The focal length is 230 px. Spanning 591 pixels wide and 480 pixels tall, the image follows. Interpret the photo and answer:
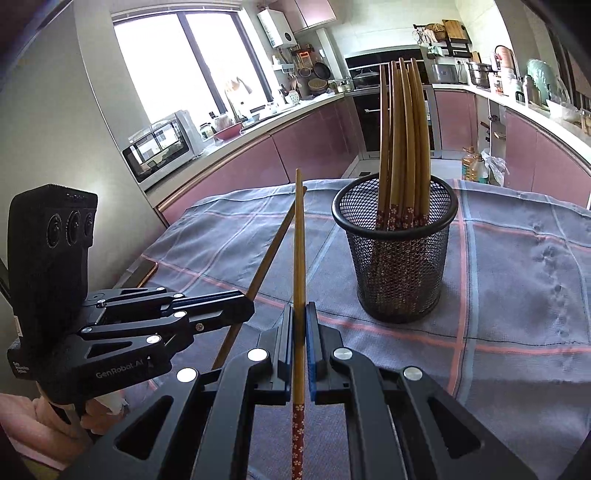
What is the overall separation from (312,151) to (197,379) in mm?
1596

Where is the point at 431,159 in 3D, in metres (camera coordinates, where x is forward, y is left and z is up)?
(1.862, -1.363, 0.980)

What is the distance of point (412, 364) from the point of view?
0.453 feet

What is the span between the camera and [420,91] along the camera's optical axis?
126mm

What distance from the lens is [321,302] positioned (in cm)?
21.7

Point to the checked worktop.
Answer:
[517, 281]

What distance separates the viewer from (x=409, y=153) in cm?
14.5

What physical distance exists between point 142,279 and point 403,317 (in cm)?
43.7

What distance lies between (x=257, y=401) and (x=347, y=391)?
0.031 metres

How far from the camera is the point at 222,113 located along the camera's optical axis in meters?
1.515

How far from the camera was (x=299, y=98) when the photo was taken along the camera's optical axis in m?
2.005

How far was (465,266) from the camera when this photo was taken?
180mm

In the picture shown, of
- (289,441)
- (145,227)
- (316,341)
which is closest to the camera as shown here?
(316,341)

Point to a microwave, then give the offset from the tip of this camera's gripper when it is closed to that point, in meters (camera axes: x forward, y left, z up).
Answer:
[163,144], offset (0.629, 0.572, 0.511)

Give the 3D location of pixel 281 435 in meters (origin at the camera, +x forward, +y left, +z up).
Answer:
(0.130, 0.012, -0.134)

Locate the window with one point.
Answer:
(177, 67)

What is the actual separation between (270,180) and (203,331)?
1.089 m

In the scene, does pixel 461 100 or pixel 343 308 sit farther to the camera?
pixel 461 100

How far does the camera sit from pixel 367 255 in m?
0.143

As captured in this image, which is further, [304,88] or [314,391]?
[304,88]
